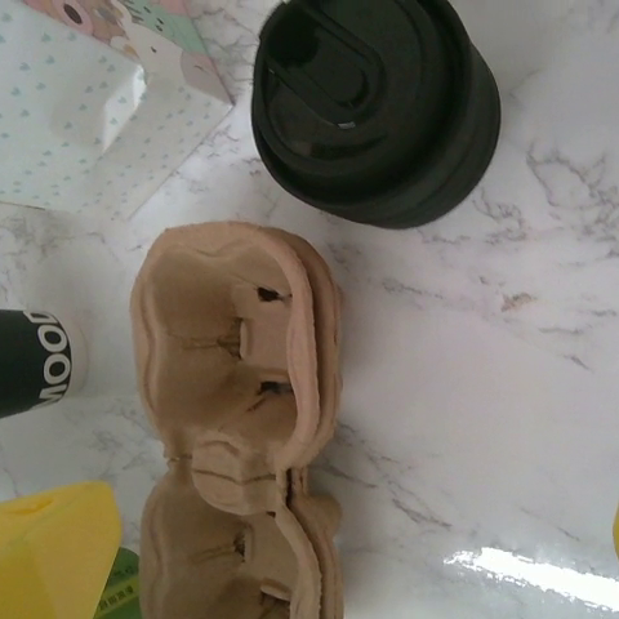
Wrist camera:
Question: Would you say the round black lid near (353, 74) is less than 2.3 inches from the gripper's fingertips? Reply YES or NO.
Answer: NO

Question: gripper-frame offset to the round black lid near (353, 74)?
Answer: 0.2 inches to the left; 2.9 inches up; 4.9 inches forward

